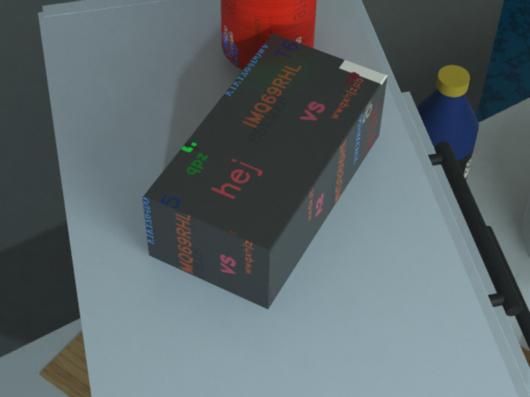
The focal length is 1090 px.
**Question:** Now determine: pixel [183, 54] or the box at pixel [265, 169], which is farther from the camera?
**Answer:** Pixel [183, 54].

**Question:** For this image, determine the depth of pixel [344, 337].
**Answer:** 22.5 in.

**Question:** between pixel [287, 18] and pixel [180, 219] which is further from camera
**Answer:** Pixel [287, 18].

**Question:** What depth does the camera see pixel [317, 68] at?
**Answer:** 24.6 in.

**Question:** Guess how far pixel [176, 314] is from the lens.
**Answer:** 22.8 in.

**Question:** Distance of pixel [325, 225] from the lens?
**Answer:** 24.4 in.

**Question:** Based on this photo, what's the distance between the box at pixel [265, 169] and pixel [287, 18]?
**Answer:** 4.8 in.

